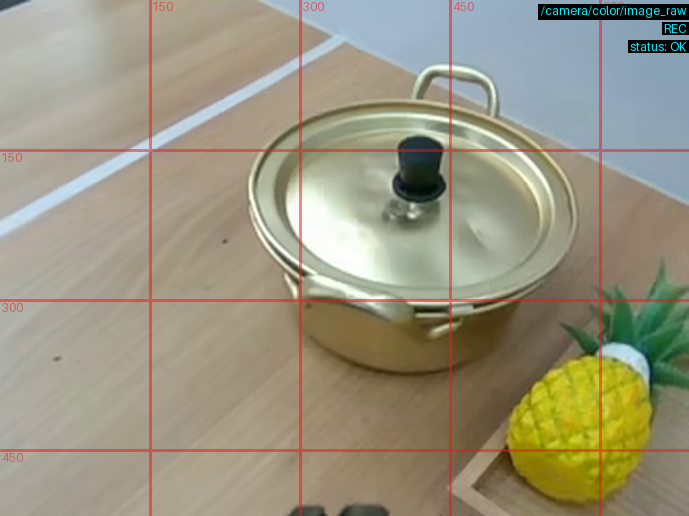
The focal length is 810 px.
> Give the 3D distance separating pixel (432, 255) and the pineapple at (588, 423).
Roughly 11.0 cm
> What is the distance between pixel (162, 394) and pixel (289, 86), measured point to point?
Roughly 29.6 cm
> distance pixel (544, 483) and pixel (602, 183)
Roughly 27.7 cm
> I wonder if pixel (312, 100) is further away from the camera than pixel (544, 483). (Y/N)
Y
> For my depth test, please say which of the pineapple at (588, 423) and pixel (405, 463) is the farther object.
Pixel (405, 463)
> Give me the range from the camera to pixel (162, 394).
Roughly 41.3 cm
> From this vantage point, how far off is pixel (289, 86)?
Roughly 62.6 cm
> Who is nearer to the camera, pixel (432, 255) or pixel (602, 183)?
Pixel (432, 255)
